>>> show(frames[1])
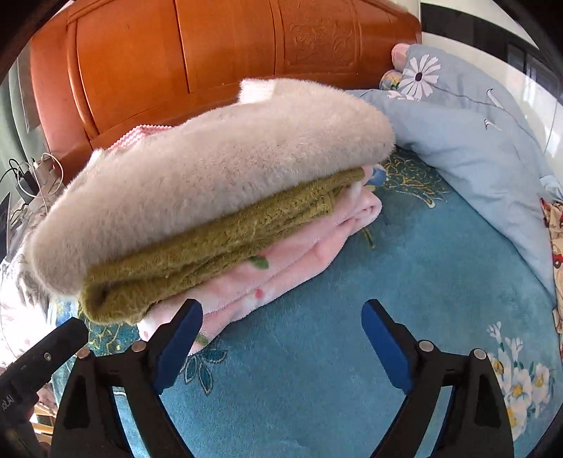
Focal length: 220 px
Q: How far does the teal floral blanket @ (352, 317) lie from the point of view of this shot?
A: Approx. 18.6 cm
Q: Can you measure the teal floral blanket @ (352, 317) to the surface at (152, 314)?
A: Approx. 17.1 cm
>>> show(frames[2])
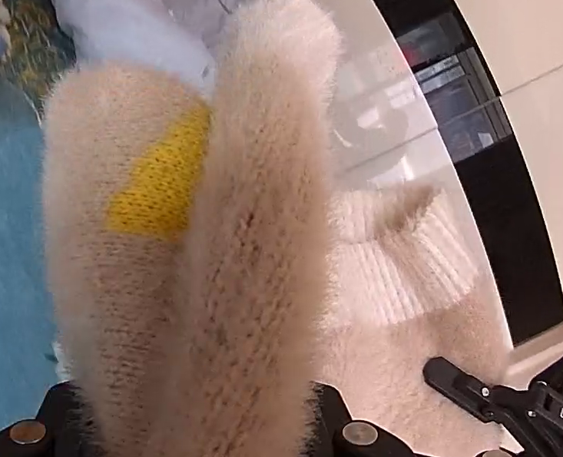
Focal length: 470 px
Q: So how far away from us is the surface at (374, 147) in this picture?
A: Approx. 169.8 cm
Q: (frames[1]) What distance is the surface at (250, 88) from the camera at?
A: Approx. 24.5 cm
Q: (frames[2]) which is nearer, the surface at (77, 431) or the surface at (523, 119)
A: The surface at (77, 431)
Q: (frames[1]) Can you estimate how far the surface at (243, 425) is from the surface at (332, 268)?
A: Approx. 17.4 cm
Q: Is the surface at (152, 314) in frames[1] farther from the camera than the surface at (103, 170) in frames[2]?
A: Yes
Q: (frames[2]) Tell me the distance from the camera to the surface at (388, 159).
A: Approx. 170.6 cm
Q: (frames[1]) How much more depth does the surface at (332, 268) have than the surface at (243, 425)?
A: Approx. 9.7 cm
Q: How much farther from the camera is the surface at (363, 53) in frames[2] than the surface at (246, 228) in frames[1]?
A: 146.5 cm
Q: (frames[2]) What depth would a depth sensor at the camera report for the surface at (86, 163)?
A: Approx. 10.3 cm
